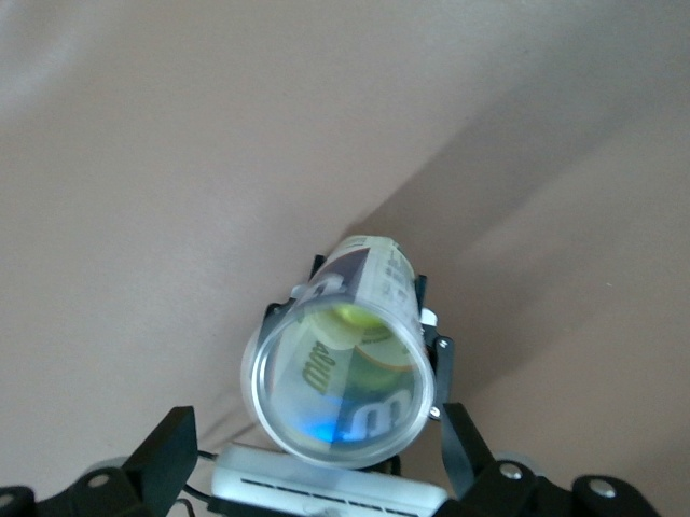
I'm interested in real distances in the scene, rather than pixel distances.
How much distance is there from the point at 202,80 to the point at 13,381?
385mm

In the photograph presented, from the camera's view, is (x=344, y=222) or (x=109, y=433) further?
(x=109, y=433)

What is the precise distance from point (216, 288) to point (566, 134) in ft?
1.056

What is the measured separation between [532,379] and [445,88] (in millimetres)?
271

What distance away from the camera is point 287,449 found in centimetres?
17.9

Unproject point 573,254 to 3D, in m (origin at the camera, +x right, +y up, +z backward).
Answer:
(0.189, 0.005, -0.348)

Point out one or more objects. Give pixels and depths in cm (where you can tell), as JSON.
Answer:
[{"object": "yellow-green tennis ball", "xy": [348, 318]}, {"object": "can", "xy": [372, 275], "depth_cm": 19.3}]

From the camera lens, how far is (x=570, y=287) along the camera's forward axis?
14.03 inches

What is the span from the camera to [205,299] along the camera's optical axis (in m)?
0.390

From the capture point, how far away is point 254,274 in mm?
377

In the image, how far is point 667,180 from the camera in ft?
1.051

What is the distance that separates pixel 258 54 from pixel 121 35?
0.360ft

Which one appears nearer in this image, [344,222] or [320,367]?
[320,367]

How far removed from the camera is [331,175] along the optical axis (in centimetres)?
34.8

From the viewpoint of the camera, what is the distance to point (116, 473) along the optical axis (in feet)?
0.349

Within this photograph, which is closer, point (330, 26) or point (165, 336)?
point (330, 26)

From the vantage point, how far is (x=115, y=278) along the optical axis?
392 millimetres

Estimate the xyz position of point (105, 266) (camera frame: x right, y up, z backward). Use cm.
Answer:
(-22.8, -0.6, -39.0)
